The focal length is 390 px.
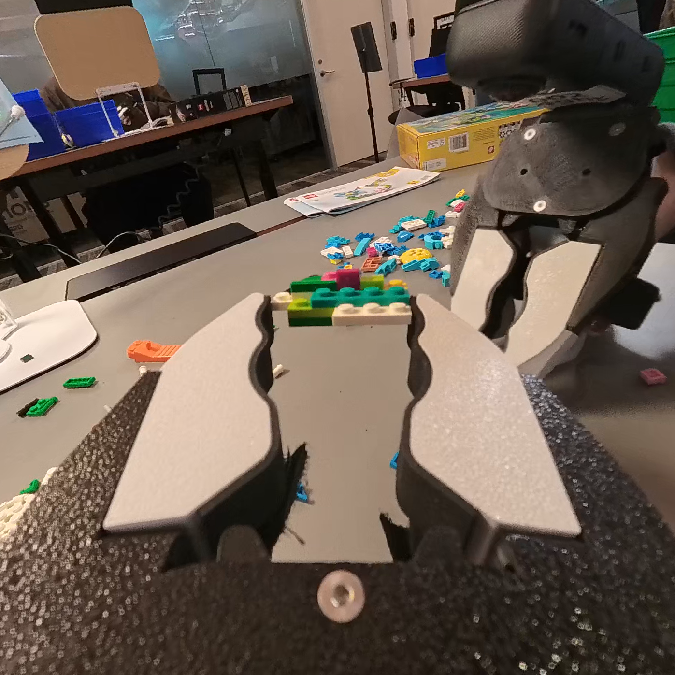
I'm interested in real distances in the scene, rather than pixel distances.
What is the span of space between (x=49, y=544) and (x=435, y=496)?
6.1 cm

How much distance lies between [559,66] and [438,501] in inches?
5.98

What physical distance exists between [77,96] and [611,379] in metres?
1.75

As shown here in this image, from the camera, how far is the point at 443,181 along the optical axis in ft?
1.92

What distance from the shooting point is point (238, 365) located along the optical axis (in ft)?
0.31

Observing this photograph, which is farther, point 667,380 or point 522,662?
point 667,380

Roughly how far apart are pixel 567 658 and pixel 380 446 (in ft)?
0.53

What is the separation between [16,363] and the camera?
0.36 m

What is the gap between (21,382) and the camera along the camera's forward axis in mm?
331

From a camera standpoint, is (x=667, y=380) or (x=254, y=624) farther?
(x=667, y=380)

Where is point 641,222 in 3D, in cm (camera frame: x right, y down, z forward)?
(12.9, -4.9, 16.4)

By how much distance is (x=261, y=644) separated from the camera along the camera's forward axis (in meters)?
0.05

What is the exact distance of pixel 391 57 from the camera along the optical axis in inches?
161.39

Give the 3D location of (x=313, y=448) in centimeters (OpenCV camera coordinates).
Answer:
(-1.3, 6.0, 21.5)

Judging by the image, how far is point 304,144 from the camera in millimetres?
4139

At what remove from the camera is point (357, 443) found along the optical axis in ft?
0.69

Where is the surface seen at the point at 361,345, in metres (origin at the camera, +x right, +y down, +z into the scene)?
(0.018, 0.005, 0.284)

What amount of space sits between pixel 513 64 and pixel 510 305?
0.14 metres

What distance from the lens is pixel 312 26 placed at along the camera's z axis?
3.61 m

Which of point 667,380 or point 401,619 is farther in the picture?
point 667,380

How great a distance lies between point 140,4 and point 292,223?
3.77 m
